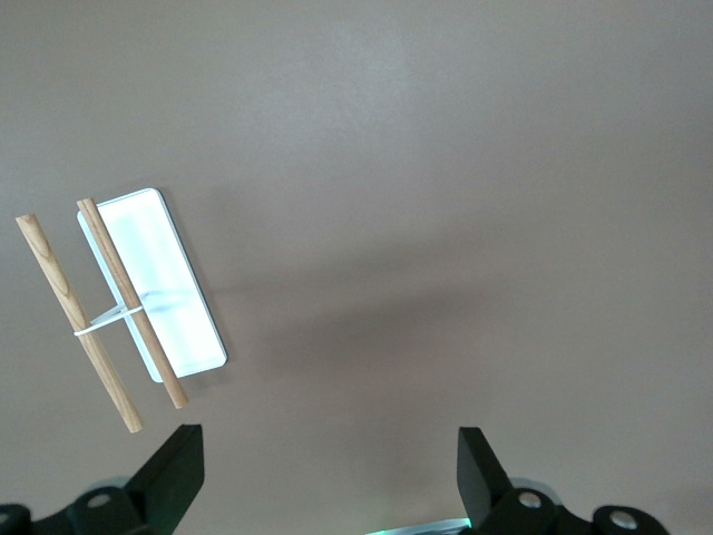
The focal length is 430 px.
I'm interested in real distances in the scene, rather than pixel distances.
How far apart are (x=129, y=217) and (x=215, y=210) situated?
0.105m

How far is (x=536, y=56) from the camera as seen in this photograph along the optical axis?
472 mm

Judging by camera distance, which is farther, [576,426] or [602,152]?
[576,426]

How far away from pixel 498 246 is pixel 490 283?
4.7 cm

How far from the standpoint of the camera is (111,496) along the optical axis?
106 millimetres

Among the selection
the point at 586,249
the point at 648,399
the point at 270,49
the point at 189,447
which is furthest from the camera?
the point at 648,399

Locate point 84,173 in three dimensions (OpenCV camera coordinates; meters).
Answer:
(-0.329, -0.118, 0.511)

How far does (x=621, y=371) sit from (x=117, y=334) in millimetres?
666

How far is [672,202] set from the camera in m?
0.510

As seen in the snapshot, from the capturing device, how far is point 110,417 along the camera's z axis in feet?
1.954

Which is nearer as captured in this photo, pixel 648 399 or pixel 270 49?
pixel 270 49

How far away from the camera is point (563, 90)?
48.1 cm

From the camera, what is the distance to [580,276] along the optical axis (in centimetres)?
53.5

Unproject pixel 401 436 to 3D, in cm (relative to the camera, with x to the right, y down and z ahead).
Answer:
(5.8, 22.7, 59.6)

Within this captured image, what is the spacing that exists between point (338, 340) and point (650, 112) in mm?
454

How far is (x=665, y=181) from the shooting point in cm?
50.4

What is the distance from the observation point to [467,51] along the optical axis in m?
0.472
